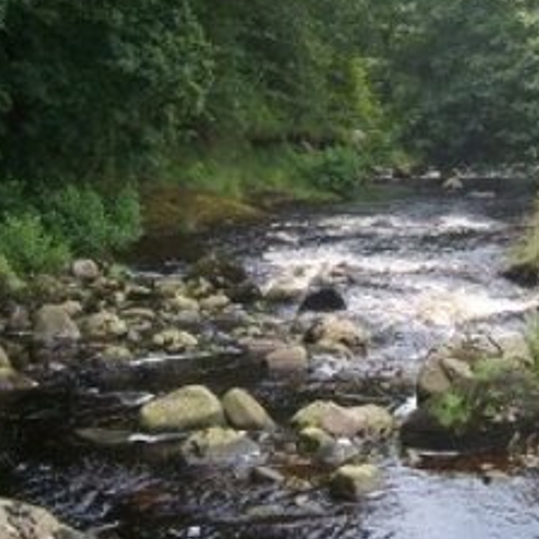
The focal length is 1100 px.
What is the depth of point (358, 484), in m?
7.799
